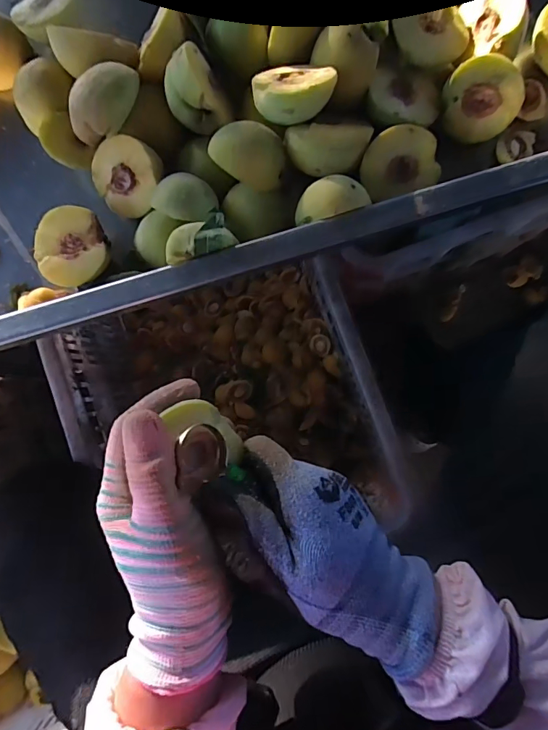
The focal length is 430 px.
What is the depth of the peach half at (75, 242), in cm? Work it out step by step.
Endpoints: (72, 205), (72, 289)
Real size: about 7.3 cm
Size in pixels = 289 - 205 = 84 px
Distance = focal length * real size / size in pixels = 430 * 7.3 / 84 = 37.4 cm
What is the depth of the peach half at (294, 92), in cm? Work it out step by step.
Endpoints: (251, 82), (337, 82)
Real size: about 6.7 cm
Size in pixels = 337 - 251 = 86 px
Distance = focal length * real size / size in pixels = 430 * 6.7 / 86 = 33.5 cm
